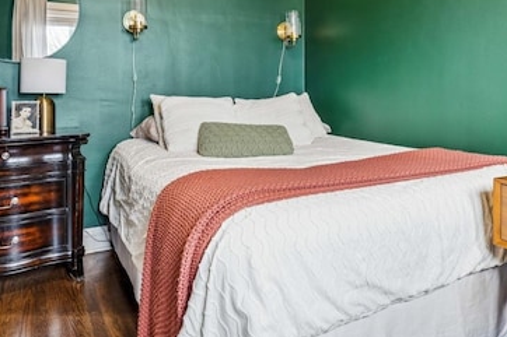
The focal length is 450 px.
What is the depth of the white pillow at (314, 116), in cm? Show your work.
Edge pixels: (298, 95), (325, 136)
True size ≈ 34.4 cm
Apparent size = √((325 - 298)² + (136 - 95)²) = 49 px
Distance from the camera = focal length · true size / apparent size = 450 · 34.4 / 49 = 315.9 cm
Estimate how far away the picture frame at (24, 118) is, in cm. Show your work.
Edge pixels: (24, 100), (24, 137)
True size ≈ 21.0 cm
Apparent size = 137 - 100 = 37 px
Distance from the camera = focal length · true size / apparent size = 450 · 21.0 / 37 = 255.4 cm
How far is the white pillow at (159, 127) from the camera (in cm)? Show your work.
Edge pixels: (162, 94), (160, 145)
True size ≈ 31.4 cm
Apparent size = √((162 - 160)² + (145 - 94)²) = 51 px
Distance from the camera = focal length · true size / apparent size = 450 · 31.4 / 51 = 277.1 cm
